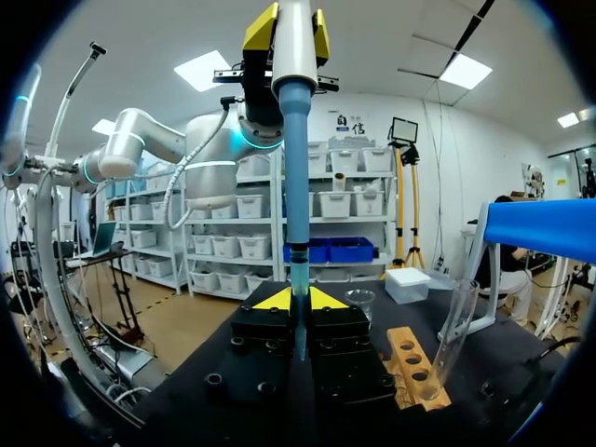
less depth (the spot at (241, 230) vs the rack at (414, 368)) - the rack at (414, 368)
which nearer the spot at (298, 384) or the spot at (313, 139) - the spot at (298, 384)
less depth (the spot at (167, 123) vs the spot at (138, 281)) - the spot at (138, 281)
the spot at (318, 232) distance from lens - 2.37 metres
